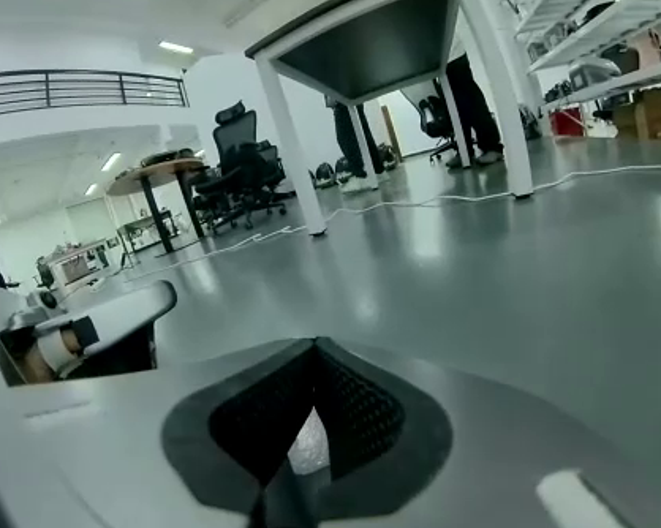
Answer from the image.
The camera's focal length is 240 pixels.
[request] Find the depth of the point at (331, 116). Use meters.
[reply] Roughly 3.346 meters from the viewpoint.
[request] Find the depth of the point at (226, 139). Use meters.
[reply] Roughly 1.939 meters from the viewpoint.
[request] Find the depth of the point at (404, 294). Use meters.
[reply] Roughly 0.380 meters from the viewpoint.
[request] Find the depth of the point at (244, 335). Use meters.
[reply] Roughly 0.404 meters from the viewpoint.
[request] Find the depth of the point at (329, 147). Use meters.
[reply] Roughly 3.526 meters from the viewpoint.
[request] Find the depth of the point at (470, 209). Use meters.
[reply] Roughly 0.636 meters from the viewpoint.
